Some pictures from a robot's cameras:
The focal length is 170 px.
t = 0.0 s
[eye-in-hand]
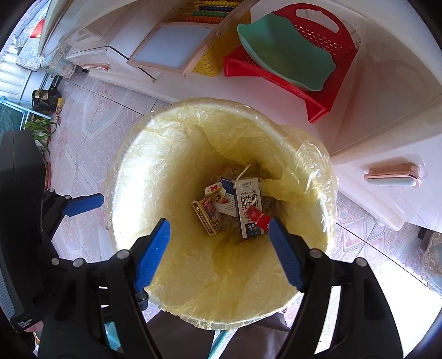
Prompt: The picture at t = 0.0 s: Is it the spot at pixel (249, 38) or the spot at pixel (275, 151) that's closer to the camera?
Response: the spot at pixel (275, 151)

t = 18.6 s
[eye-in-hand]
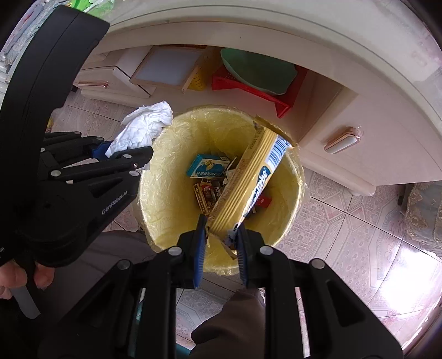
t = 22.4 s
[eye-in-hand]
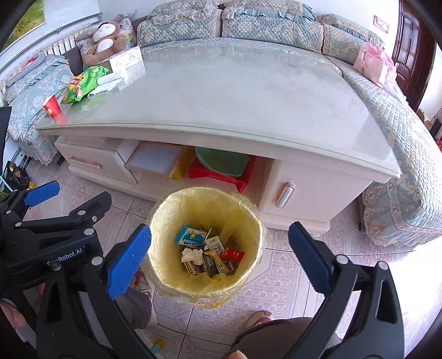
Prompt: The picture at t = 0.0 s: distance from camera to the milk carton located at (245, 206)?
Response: about 359 millimetres

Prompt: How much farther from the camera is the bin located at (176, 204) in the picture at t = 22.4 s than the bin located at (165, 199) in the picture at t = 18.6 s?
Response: 88 millimetres

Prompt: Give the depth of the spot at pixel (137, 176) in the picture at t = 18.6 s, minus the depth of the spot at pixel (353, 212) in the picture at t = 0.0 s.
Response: -244 millimetres

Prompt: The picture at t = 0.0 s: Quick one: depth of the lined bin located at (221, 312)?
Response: about 157 millimetres

